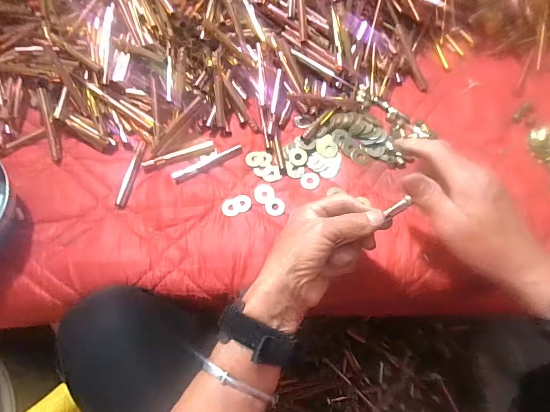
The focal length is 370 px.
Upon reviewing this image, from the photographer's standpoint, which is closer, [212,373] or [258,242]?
[212,373]

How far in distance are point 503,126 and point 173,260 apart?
0.428 m

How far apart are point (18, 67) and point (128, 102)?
5.96 inches

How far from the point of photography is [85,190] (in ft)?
1.448

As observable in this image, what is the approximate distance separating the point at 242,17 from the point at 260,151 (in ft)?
0.646

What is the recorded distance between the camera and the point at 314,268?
0.305 meters

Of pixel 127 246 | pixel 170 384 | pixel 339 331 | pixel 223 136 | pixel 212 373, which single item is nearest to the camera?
pixel 212 373

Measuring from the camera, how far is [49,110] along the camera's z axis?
0.455m

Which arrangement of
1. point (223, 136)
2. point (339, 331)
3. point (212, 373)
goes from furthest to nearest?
point (339, 331)
point (223, 136)
point (212, 373)

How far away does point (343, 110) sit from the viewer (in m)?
0.475

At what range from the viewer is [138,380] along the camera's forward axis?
0.362 m

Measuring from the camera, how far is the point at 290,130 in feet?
1.563

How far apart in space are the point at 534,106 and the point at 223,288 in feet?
1.476

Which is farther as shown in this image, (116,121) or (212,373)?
(116,121)

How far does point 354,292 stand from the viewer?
0.425 m

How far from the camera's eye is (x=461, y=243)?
29.1cm

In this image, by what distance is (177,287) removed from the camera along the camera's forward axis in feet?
1.288

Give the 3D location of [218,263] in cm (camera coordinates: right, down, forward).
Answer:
(-6.0, 6.2, 39.8)

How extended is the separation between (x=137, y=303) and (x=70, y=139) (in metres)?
0.228

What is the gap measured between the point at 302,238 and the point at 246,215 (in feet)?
0.423

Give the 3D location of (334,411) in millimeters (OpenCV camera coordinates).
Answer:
(100, 345, 626)

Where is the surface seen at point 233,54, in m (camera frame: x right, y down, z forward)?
(-0.053, -0.196, 0.480)

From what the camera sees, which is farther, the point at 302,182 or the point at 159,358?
the point at 302,182
